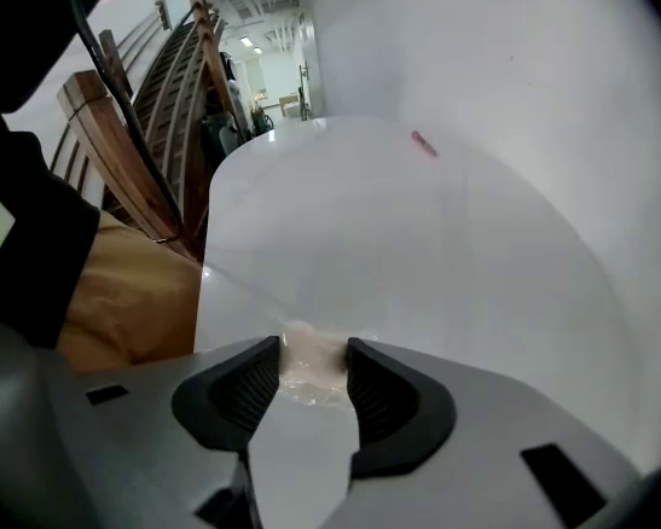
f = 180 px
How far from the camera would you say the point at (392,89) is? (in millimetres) 569 mm.
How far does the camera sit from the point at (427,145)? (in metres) 0.328 m.
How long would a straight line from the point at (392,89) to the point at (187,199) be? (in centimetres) 151.4 cm.
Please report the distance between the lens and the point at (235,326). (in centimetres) 18.0 cm.
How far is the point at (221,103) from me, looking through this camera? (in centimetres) 163.0 cm.
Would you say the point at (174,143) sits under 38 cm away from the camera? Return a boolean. False
